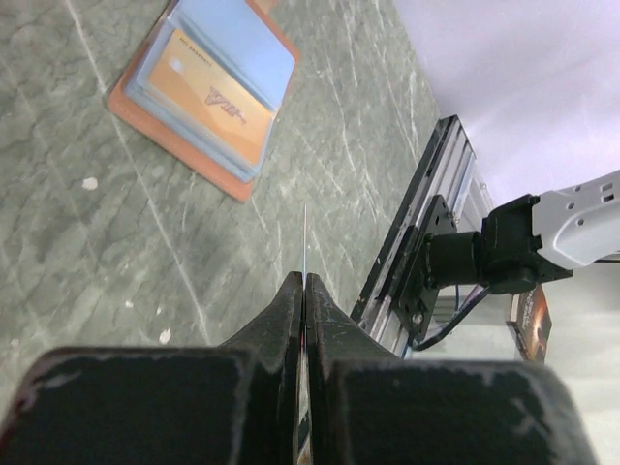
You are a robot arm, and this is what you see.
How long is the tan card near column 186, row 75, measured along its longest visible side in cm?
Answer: 8.5 cm
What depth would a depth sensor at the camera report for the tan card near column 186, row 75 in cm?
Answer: 23.6 cm
